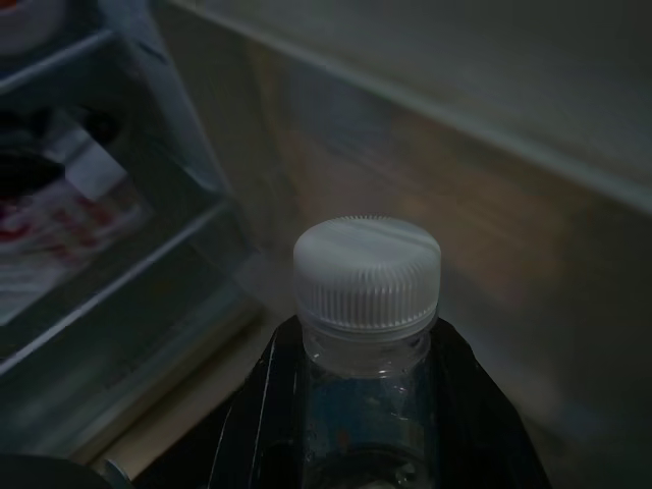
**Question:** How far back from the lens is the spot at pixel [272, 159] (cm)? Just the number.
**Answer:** 33.2

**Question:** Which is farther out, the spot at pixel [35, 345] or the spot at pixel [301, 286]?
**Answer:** spot at pixel [35, 345]

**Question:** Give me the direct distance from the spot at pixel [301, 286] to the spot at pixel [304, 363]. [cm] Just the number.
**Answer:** 1.4

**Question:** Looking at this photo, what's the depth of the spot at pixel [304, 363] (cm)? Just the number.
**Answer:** 7.5

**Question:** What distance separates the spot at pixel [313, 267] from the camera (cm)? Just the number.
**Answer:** 7.1

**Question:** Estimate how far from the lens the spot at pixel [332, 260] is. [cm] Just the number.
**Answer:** 7.1

